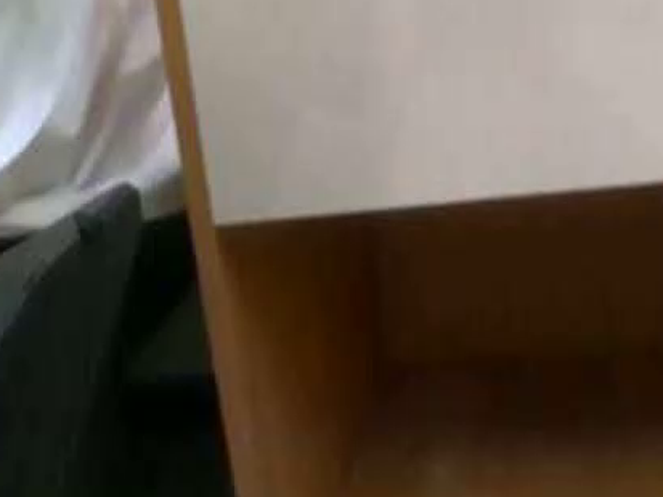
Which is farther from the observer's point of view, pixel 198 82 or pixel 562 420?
pixel 562 420

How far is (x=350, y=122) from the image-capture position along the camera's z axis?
1.231 feet

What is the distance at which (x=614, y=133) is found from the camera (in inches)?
13.30

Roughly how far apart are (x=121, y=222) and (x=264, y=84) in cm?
26.8

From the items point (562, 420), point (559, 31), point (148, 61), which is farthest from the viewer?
point (562, 420)

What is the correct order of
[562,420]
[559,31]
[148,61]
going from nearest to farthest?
[559,31]
[148,61]
[562,420]

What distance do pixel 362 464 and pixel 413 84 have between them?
330 mm

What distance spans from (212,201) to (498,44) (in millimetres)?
160

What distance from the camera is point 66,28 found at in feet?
0.860

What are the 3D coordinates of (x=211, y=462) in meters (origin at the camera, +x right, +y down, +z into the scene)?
(-0.116, 0.156, 0.786)

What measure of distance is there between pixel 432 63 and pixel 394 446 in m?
0.340

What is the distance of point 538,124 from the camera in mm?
347

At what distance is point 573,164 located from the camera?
34.8 cm

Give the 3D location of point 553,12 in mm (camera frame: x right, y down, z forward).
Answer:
(95, -76, 329)

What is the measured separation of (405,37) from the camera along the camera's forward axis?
35.4 cm

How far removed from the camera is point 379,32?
0.357 m

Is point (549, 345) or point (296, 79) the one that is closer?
point (296, 79)

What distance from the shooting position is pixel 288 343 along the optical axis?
20.18 inches

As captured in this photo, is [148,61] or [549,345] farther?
[549,345]

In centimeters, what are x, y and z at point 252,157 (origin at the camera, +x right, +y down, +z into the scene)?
(-3.9, -3.4, 39.8)

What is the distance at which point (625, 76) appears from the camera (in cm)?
32.8

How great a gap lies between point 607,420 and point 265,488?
0.287 m

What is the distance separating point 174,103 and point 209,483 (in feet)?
1.390
